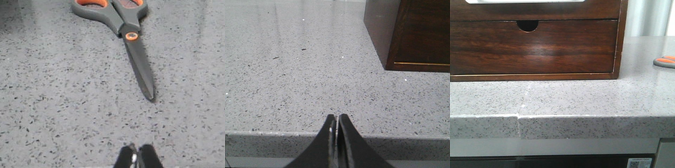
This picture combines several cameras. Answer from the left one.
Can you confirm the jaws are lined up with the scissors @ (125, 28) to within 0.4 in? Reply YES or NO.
NO
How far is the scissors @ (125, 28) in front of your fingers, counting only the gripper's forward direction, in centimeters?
approximately 18.2 cm
